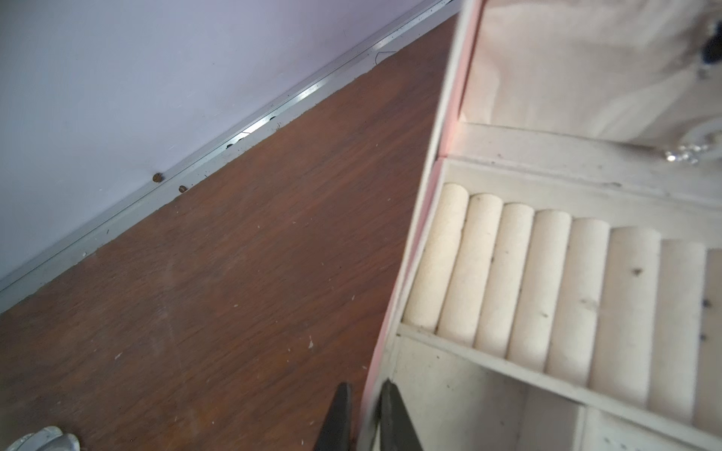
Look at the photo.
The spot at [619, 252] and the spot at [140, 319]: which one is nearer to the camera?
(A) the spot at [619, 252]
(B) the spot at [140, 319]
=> A
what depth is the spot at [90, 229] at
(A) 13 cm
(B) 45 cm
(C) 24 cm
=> C
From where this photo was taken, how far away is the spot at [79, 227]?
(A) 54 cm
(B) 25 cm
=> B
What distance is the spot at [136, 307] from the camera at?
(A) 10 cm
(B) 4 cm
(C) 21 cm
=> C
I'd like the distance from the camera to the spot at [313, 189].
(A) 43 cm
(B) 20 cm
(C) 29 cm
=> B
